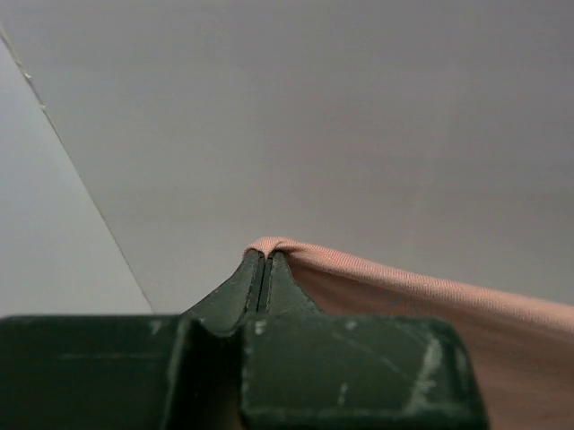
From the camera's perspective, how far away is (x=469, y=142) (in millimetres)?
328

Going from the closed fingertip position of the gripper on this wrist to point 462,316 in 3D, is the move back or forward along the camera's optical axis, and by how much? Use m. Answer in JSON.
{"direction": "back", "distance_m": 0.031}

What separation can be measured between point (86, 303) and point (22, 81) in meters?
0.24

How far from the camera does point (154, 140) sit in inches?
14.07

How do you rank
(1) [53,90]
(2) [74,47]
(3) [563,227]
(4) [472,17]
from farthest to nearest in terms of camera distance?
(3) [563,227] → (1) [53,90] → (2) [74,47] → (4) [472,17]

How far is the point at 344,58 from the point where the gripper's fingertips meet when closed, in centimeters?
21.3

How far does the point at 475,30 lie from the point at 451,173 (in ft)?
0.44

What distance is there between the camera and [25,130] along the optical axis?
0.32 m

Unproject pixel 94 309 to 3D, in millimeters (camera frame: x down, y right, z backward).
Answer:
(112, -227, -427)

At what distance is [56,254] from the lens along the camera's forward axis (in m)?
0.36

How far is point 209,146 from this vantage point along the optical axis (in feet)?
1.17

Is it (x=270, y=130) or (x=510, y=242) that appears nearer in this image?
(x=270, y=130)

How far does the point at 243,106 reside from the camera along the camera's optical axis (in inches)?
12.81

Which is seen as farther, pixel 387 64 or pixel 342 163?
pixel 342 163

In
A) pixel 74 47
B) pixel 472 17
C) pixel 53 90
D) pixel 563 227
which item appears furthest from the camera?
pixel 563 227

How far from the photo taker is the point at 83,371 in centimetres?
3.1

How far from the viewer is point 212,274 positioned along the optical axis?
49.5 cm

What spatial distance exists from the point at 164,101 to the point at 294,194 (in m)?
0.16

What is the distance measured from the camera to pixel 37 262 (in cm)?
34.2

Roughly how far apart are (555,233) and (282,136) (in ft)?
1.05

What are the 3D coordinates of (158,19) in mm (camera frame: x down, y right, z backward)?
(-161, -98, -281)

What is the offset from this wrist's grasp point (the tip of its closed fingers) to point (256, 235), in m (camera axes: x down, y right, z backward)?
(0.004, -0.024, -0.287)

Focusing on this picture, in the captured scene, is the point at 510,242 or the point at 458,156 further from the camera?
the point at 510,242

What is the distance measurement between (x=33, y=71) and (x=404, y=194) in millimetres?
380

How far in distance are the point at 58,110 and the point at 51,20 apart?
85mm

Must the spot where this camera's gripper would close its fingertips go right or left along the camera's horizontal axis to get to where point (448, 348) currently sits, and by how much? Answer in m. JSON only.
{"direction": "right", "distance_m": 0.021}

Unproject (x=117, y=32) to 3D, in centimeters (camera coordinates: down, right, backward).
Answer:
(-15.5, -13.6, -29.1)
